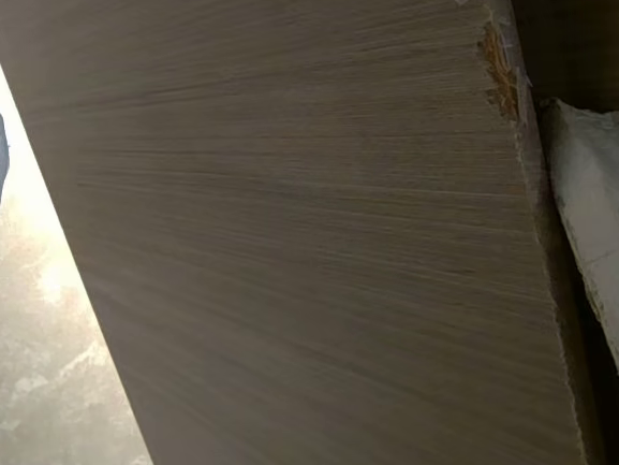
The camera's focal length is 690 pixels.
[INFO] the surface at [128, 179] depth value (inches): 9.0
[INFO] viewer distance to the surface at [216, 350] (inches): 9.1
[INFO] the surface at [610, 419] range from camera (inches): 5.2
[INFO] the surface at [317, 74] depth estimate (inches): 5.4
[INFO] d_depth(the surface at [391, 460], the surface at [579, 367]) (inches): 2.0
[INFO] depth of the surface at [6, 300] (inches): 20.1
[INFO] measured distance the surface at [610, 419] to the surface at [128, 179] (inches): 6.1
